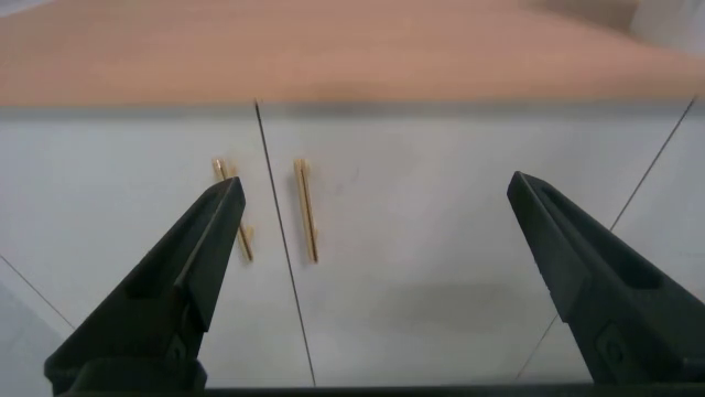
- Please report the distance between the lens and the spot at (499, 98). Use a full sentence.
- The z-distance from the camera to the spot at (499, 98) is 30.5 cm.
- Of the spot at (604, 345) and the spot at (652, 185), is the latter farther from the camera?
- yes
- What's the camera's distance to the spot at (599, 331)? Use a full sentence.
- From the viewpoint of this photo, the spot at (599, 331) is 8.2 cm away.
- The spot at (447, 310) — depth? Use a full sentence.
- The spot at (447, 310) appears at a camera distance of 57.6 cm.
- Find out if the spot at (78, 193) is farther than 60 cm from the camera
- no
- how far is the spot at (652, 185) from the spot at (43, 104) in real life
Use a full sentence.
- A string stretched from the spot at (43, 104) to the spot at (652, 185) would measure 62.3 cm.
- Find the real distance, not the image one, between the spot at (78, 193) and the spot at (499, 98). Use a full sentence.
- Going straight from the spot at (78, 193) to the spot at (499, 98) covers 44.8 cm.
